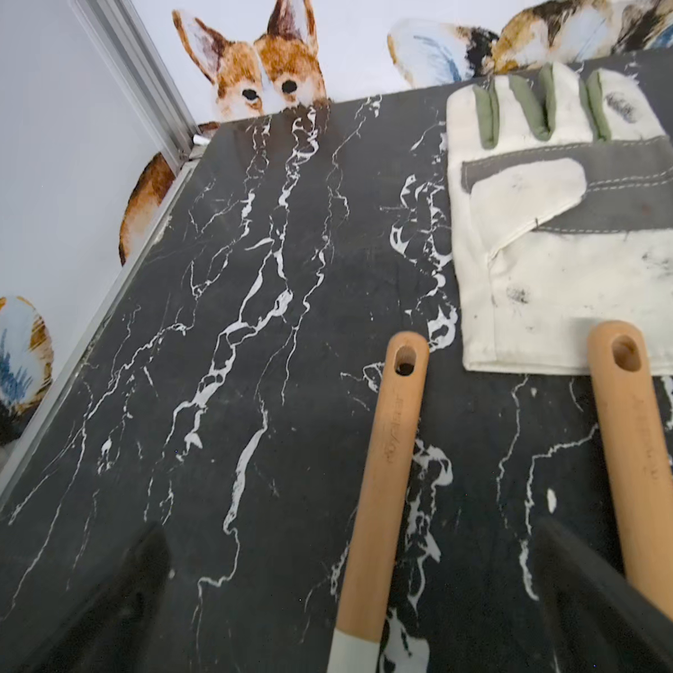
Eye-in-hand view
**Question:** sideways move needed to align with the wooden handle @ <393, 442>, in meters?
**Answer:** 0.018 to the right

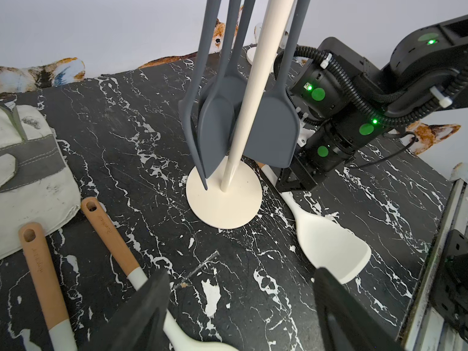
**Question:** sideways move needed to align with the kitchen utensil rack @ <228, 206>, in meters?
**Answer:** 0.025 to the left

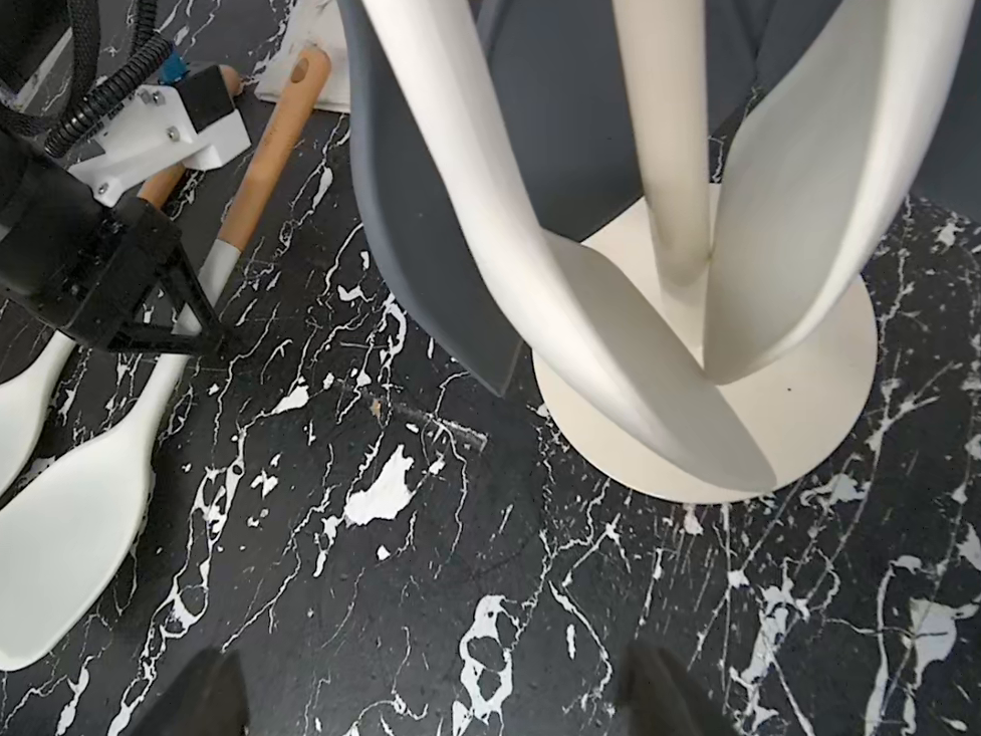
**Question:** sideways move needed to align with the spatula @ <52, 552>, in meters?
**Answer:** 0.198 to the left

